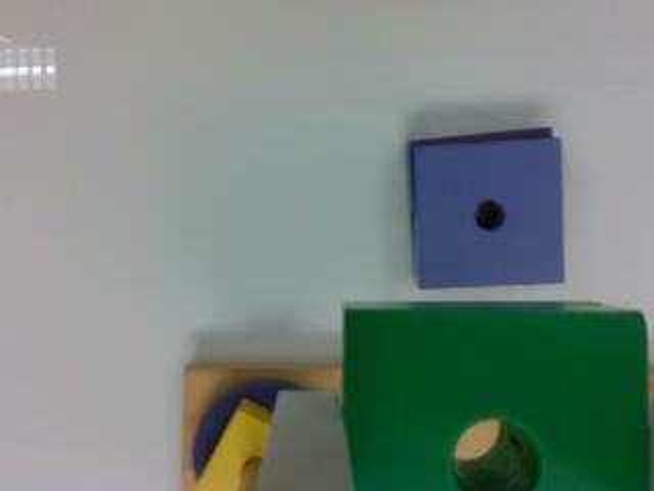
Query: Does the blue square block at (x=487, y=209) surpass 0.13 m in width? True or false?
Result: false
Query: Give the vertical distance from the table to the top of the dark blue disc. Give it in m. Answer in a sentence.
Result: It reaches 0.039 m.
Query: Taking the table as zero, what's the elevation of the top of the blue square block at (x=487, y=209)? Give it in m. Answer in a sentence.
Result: It reaches 0.029 m.
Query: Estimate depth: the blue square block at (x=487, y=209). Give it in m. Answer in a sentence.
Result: I'd estimate 0.350 m.
